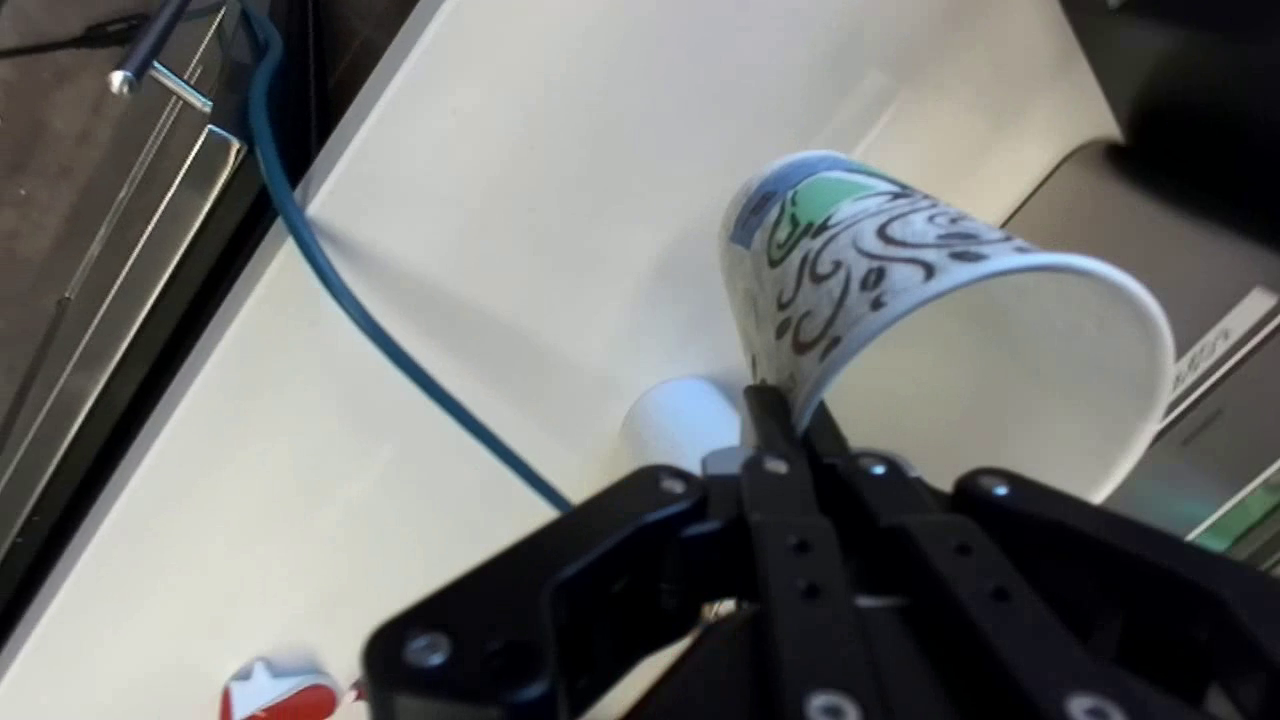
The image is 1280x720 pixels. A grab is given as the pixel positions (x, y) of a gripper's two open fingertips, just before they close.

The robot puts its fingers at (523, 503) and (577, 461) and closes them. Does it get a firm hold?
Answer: No

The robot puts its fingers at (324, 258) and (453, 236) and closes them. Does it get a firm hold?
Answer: No

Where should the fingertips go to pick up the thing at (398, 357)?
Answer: [[360, 370], [477, 342]]

